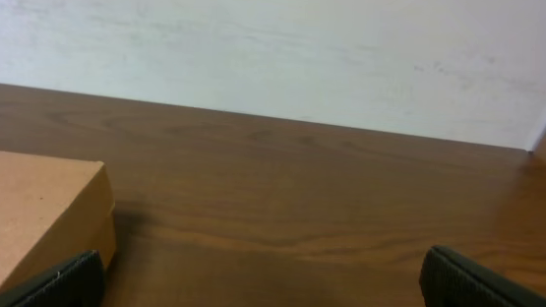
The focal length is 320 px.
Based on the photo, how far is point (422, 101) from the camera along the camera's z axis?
2.029 feet

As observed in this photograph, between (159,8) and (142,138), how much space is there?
0.689 ft

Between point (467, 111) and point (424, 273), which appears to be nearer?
point (424, 273)

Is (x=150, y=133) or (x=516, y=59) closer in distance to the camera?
(x=150, y=133)

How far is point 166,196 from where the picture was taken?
14.71 inches

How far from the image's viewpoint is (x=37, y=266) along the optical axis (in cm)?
17.1

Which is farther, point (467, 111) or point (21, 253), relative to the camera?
point (467, 111)

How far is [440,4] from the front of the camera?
0.538m

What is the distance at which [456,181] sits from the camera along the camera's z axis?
516 millimetres

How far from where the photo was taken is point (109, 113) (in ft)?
1.748

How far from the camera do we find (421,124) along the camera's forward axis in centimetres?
64.2

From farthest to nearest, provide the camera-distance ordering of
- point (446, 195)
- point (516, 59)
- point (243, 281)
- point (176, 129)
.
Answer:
point (516, 59) → point (176, 129) → point (446, 195) → point (243, 281)

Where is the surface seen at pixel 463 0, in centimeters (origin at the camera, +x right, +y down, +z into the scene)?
(31.0, -24.9, 53.8)

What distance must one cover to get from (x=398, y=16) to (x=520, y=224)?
35.9 centimetres

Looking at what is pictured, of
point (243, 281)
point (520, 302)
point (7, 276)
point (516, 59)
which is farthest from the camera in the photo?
point (516, 59)

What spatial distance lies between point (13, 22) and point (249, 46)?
0.396 meters

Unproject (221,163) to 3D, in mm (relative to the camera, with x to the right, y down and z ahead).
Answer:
(-74, 15, 456)

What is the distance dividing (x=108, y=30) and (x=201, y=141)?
24.4 centimetres

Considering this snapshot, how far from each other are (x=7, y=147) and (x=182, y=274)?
0.322m

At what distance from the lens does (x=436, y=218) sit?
0.420m

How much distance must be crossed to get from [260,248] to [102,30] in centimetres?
44.7

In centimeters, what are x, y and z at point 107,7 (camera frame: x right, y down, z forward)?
(-26.5, -23.4, 49.5)

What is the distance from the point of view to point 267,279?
11.63 inches
